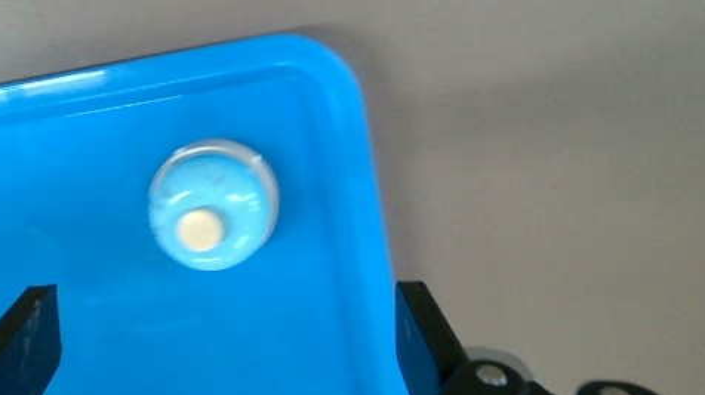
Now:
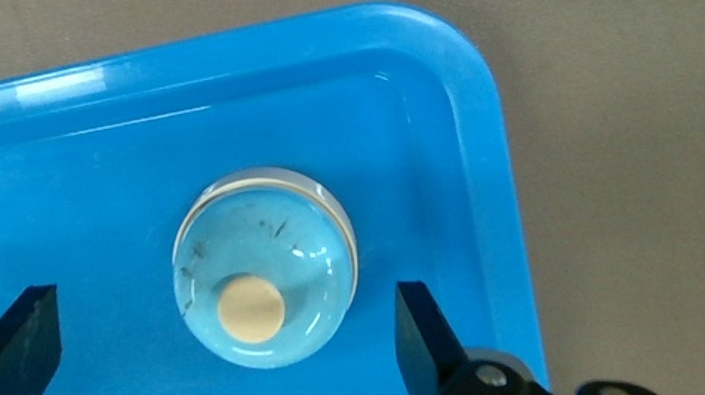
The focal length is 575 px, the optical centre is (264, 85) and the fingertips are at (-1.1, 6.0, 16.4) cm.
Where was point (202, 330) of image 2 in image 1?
[167, 246]
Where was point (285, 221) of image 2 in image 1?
[224, 175]
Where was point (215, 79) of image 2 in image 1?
[181, 81]
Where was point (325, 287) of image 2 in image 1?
[251, 218]
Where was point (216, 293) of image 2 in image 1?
[178, 221]
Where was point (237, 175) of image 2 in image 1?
[196, 144]
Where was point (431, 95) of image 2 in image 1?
[320, 97]
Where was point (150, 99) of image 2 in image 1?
[131, 94]
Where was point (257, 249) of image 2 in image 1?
[205, 193]
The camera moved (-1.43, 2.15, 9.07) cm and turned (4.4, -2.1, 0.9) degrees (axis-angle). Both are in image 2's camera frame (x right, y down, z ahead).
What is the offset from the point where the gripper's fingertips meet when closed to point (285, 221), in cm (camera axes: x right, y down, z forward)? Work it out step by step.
Match in image 1: (224, 175)
Lens distortion: small
Corrected for the turn = (224, 175) rotated by (-4.4, 2.1, -0.9) degrees = (246, 221)
Parallax in x = 246 − 285 = -39 px
Pixels from centre = 246 − 264 = -18 px
Depth = (focal length × move right − pixels from centre × move ahead) / parallax = (575 × (-1.43) − (-18) × 9.07) / (-39) = (-822.25 − (-163.26)) / (-39) = -658.99 / (-39) = 16.9 cm
Right of the camera = (x − centre x) × depth / focal length = (285 − 264) × 16.9 / 575 = 0.6 cm
Down from the camera = (y − centre y) × depth / focal length = (221 − 85) × 16.9 / 575 = 4.0 cm
From the fingertips = (right, down, depth) − fingertips = (0.6, 4.0, 16.9) − (-1.1, 6.0, 16.4) = (1.7, -2.0, 0.5) cm
If I closed now, would that point be between the fingertips? no
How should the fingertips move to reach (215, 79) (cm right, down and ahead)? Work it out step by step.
Match in image 1: (181, 81)
Lens distortion: small
Corrected for the turn = (181, 81) rotated by (-4.4, 2.1, -0.9) degrees = (203, 126)
Parallax in y = 126 − 79 = 47 px
Pixels from centre = 126 − 85 = 41 px
Depth = (focal length × move down − pixels from centre × move ahead) / parallax = (575 × 2.15 − 41 × 9.07) / 47 = (1236.25 − 371.87) / 47 = 864.38 / 47 = 18.4 cm
Right of the camera = (x − centre x) × depth / focal length = (215 − 264) × 18.4 / 575 = -1.6 cm
Down from the camera = (y − centre y) × depth / focal length = (79 − 85) × 18.4 / 575 = -0.2 cm
From the fingertips = (right, down, depth) − fingertips = (-1.6, -0.2, 18.4) − (-1.1, 6.0, 16.4) = (-0.5, -6.2, 2.0) cm
If I closed now, would that point be between the fingertips? no
